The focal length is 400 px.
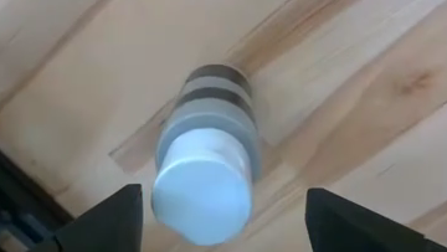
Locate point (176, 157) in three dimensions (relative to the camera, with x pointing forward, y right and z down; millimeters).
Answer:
(105, -12, 8)

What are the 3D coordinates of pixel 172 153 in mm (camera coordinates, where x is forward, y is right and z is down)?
(108, -14, 7)

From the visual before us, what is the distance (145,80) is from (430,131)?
0.139m

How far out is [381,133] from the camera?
20.1cm

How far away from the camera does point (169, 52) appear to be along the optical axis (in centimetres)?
18.9

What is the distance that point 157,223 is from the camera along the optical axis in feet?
0.736

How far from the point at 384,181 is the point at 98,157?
148mm

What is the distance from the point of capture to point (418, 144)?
203mm

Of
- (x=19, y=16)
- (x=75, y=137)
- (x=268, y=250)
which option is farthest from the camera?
(x=268, y=250)

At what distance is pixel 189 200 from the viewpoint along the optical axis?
0.339 feet

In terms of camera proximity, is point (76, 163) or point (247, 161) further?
point (76, 163)

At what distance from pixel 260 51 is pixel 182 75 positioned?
0.124 ft

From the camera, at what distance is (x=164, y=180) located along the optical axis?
0.102 meters

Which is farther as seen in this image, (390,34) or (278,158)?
(278,158)

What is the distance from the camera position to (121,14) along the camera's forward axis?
0.600 feet

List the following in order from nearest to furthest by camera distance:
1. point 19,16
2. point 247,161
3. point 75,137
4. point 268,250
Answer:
point 247,161
point 19,16
point 75,137
point 268,250

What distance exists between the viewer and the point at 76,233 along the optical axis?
0.243 ft

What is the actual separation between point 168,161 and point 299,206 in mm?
129

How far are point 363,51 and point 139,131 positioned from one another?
0.371 ft

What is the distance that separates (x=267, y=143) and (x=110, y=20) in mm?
97

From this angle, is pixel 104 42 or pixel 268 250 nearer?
pixel 104 42

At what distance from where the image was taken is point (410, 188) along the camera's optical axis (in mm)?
212

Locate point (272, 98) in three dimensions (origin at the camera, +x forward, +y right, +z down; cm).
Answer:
(19.6, 2.3, -1.3)
